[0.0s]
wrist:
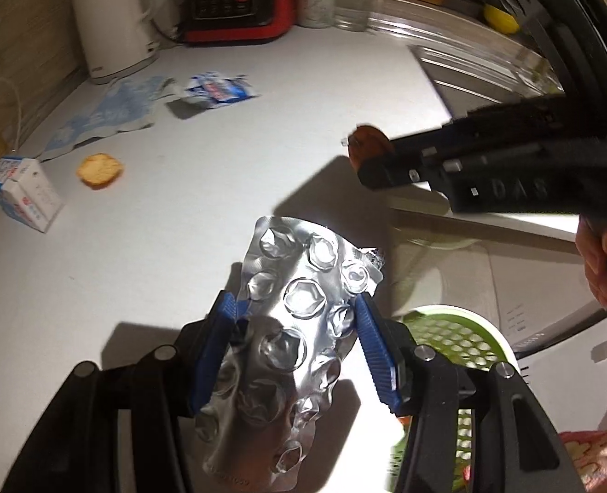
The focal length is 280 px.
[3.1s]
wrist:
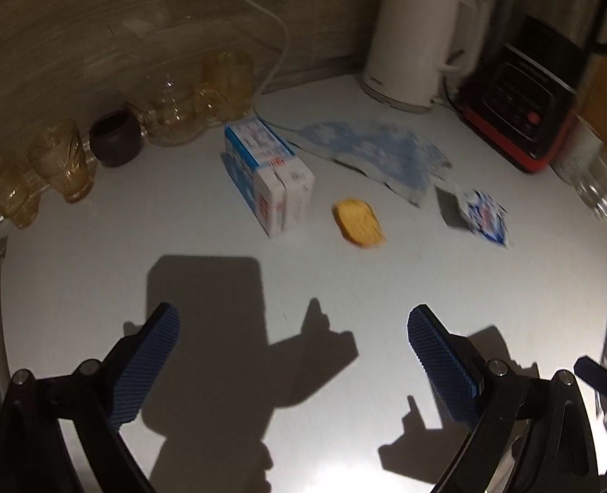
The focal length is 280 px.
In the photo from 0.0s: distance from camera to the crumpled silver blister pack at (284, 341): 4 inches
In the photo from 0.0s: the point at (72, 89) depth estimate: 14 inches
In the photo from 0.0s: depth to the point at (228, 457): 3 inches
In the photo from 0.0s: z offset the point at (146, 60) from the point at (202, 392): 12 inches
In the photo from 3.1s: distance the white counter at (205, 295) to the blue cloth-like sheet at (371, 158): 10 inches
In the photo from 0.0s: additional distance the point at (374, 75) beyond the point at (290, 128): 3 inches
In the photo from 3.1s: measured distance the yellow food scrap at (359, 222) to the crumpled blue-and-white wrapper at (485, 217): 6 inches
